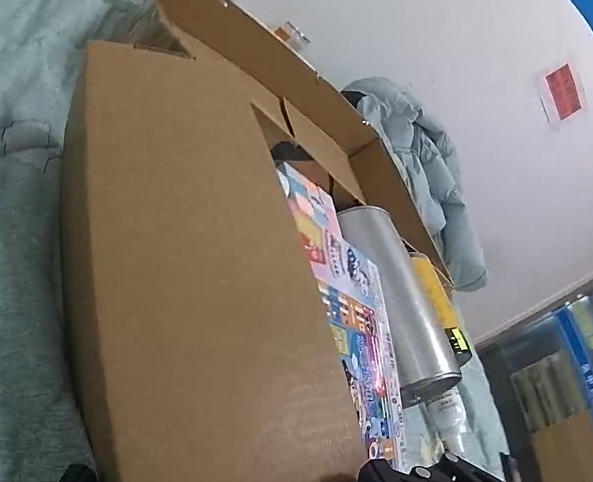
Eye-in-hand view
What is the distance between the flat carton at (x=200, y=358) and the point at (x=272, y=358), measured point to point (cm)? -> Looks like 2.5 centimetres.
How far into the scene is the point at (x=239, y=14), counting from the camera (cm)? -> 57.8 centimetres.
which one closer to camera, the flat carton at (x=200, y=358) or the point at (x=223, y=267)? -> Pretty sure it's the flat carton at (x=200, y=358).
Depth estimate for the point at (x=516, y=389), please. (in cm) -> It's roughly 249.7 centimetres from the lens.
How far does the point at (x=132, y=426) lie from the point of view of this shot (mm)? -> The point at (x=132, y=426) sits about 99 millimetres away.
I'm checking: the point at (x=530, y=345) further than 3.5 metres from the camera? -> No.
